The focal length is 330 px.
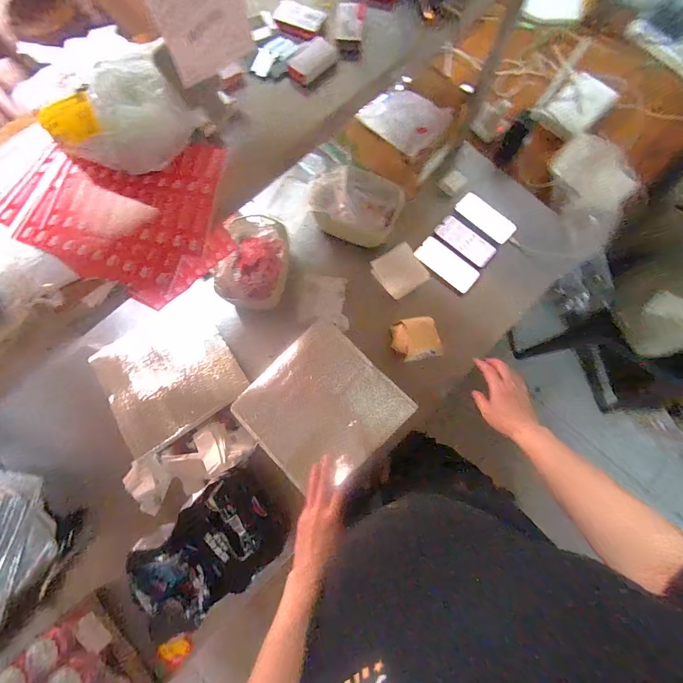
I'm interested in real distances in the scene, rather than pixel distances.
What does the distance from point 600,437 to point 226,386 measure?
160.2 centimetres

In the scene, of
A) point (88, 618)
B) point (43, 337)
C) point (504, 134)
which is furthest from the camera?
point (504, 134)

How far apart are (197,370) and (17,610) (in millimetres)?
565

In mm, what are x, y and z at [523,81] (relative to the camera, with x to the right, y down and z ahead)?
(495, -707, 915)

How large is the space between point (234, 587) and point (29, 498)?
48.5cm

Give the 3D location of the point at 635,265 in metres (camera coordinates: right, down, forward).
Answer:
(1.046, -0.270, 1.195)

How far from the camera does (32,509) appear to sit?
70.0cm

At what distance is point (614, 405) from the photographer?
146.6 centimetres

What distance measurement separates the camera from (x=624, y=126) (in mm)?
896

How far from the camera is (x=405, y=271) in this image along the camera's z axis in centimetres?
80.9

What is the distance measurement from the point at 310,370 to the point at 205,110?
0.480 metres

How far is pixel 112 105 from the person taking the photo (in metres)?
0.388

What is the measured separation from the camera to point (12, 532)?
667mm

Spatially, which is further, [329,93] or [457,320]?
[457,320]

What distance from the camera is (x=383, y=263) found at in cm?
82.0

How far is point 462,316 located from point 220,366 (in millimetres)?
604

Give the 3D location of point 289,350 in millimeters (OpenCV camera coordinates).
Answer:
(-118, 21, 750)

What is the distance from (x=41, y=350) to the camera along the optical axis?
0.416 metres

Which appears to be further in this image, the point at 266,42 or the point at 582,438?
the point at 582,438

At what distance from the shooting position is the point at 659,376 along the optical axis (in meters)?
1.220

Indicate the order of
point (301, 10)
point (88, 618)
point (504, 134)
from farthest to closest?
point (504, 134), point (88, 618), point (301, 10)

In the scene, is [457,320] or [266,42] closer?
[266,42]

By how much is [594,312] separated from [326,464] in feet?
3.147
